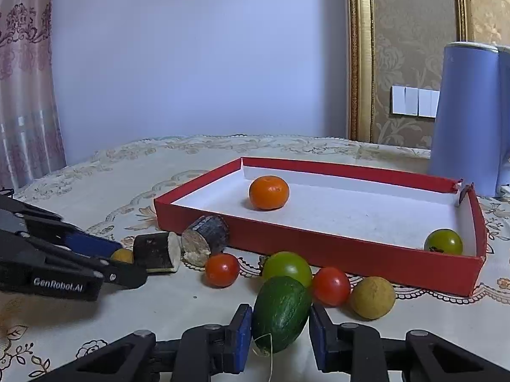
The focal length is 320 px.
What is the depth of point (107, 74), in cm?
101.1
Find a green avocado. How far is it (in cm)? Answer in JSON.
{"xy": [282, 302], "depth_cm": 13.5}
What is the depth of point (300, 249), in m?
0.257
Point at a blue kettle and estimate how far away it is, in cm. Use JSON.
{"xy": [478, 147], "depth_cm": 38.3}
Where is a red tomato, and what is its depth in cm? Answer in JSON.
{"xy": [329, 283], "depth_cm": 21.2}
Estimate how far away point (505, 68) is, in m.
0.320
